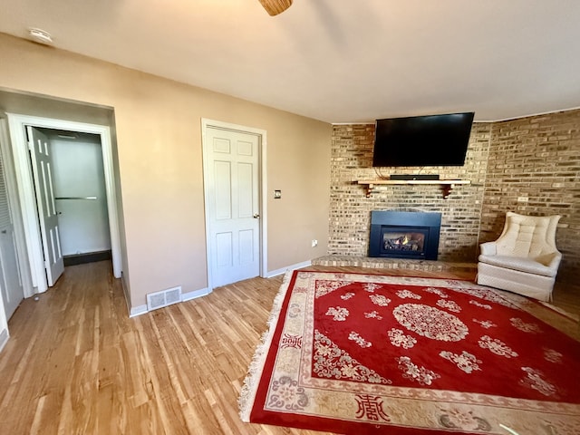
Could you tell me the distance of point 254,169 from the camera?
312cm

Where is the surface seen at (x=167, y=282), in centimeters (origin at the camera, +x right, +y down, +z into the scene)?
(-136, 72, 251)

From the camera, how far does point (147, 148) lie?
7.33 ft

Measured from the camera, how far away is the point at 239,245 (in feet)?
10.3

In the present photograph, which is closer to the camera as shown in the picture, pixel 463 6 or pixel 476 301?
pixel 463 6

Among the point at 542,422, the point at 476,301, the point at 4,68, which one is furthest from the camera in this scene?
the point at 476,301

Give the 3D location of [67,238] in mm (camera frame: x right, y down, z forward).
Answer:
(-3702, 354, 3766)

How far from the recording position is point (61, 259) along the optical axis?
3338mm

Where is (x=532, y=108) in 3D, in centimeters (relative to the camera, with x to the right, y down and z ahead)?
(321, -145, 300)

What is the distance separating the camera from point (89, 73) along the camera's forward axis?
1925mm

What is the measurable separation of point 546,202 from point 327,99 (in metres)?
3.44

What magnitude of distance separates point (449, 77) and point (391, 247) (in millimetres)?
2702

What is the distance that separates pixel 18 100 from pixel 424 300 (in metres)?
4.93

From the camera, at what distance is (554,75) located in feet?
6.97

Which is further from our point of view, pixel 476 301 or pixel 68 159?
pixel 68 159

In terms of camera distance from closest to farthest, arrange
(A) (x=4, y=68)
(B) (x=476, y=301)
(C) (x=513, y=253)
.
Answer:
(A) (x=4, y=68)
(B) (x=476, y=301)
(C) (x=513, y=253)

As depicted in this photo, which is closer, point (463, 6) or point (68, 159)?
point (463, 6)

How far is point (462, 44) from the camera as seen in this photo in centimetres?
170

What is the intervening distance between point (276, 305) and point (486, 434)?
1783 mm

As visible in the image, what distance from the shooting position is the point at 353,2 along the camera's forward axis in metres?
1.33

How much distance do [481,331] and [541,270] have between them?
1314 millimetres

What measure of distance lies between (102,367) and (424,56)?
3.49 metres

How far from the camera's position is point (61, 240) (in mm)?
3686
